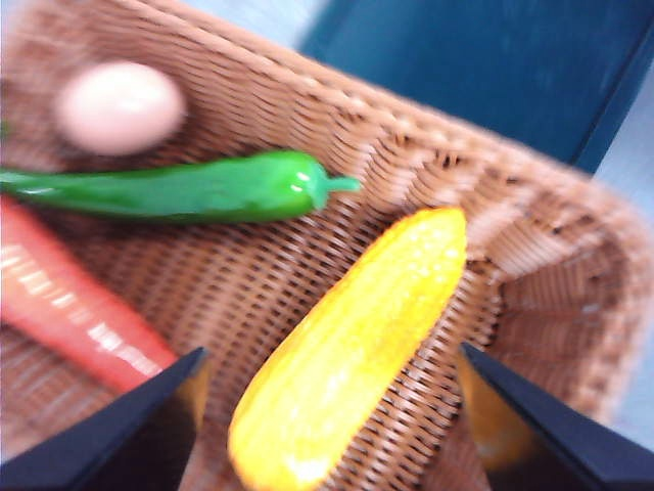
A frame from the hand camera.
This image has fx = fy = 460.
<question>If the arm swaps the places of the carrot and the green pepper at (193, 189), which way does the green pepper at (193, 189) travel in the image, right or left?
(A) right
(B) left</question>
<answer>(B)</answer>
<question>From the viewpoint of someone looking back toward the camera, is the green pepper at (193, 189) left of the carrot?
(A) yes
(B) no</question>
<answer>(A)</answer>
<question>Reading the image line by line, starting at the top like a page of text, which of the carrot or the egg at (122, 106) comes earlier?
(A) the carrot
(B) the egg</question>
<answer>(B)</answer>
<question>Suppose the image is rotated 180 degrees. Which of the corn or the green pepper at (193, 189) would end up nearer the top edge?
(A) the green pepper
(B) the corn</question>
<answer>(B)</answer>
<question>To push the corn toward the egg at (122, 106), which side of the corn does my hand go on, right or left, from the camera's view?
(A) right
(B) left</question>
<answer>(A)</answer>
